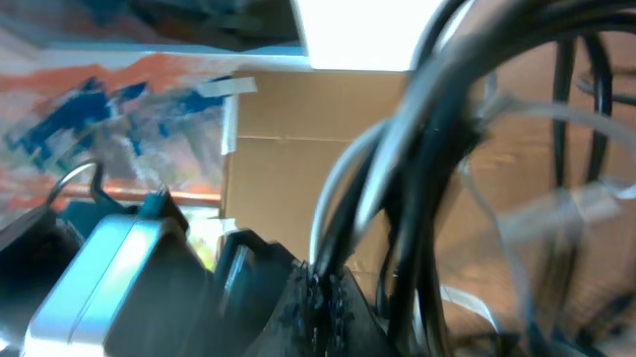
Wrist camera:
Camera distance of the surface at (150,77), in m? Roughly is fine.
1.07 m
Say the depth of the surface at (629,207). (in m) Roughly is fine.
0.27 m
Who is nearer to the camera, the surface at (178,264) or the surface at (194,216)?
The surface at (178,264)
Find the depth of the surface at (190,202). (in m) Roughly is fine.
1.02 m
